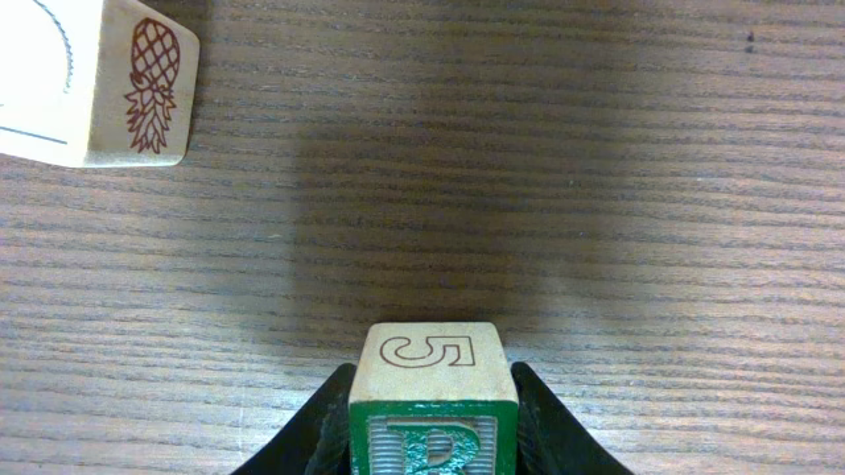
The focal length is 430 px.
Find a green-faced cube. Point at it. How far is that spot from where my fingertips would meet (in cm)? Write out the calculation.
Where the fingertips would meet: pixel (421, 389), depth ≈ 9.5 cm
Green-faced cube: pixel (432, 396), depth ≈ 7.4 cm
Ahead = object depth - fingertip depth = 7.4 - 9.5 = -2.1 cm
Right of the fingertips ≈ 0.2 cm
Down from the fingertips ≈ -0.6 cm
Distance = √(ahead² + right² + down²) = √((-2.1)² + 0.2² + (-0.6)²) = 2.2 cm
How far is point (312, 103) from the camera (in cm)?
9.6
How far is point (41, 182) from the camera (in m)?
0.10
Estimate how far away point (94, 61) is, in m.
0.07
